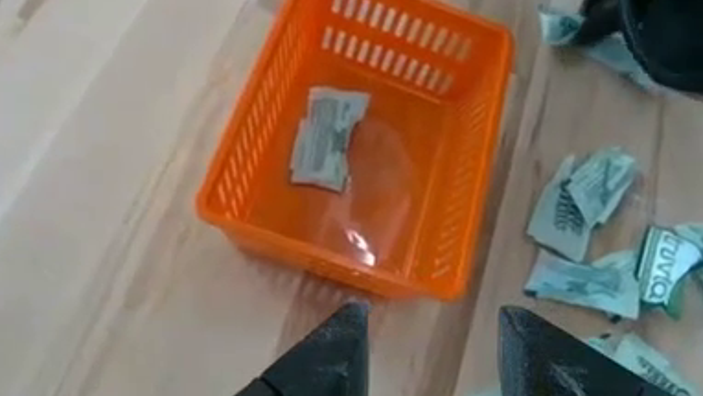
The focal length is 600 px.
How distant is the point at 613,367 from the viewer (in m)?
0.078

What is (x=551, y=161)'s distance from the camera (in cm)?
34.3

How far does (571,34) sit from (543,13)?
0.023m

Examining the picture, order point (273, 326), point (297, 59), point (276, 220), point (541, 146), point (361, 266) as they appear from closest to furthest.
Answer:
point (361, 266)
point (273, 326)
point (276, 220)
point (297, 59)
point (541, 146)

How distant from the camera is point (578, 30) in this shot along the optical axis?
0.383 metres

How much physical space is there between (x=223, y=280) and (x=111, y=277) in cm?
4.9

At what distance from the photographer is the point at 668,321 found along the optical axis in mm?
313

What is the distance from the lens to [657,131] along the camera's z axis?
0.369 m

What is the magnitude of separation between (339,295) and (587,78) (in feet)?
0.718

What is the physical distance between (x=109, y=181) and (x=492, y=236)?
0.193 meters

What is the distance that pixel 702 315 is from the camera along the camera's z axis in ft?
1.044

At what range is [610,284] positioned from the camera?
30.0 centimetres

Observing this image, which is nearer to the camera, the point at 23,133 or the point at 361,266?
the point at 361,266

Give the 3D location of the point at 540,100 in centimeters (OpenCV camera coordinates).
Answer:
(11.5, -5.9, 36.0)

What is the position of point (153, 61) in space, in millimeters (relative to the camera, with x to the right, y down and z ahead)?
(-102, -70, 320)

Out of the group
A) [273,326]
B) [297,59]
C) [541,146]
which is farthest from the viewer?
[541,146]

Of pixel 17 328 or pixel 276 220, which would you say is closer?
pixel 17 328

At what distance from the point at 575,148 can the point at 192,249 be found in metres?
0.225

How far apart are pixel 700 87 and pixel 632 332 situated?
128mm

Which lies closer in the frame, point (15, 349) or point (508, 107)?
point (15, 349)

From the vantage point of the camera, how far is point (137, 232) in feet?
0.920

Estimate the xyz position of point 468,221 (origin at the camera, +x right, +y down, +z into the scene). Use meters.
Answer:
(0.050, 0.010, 0.252)

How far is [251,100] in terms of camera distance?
0.846ft
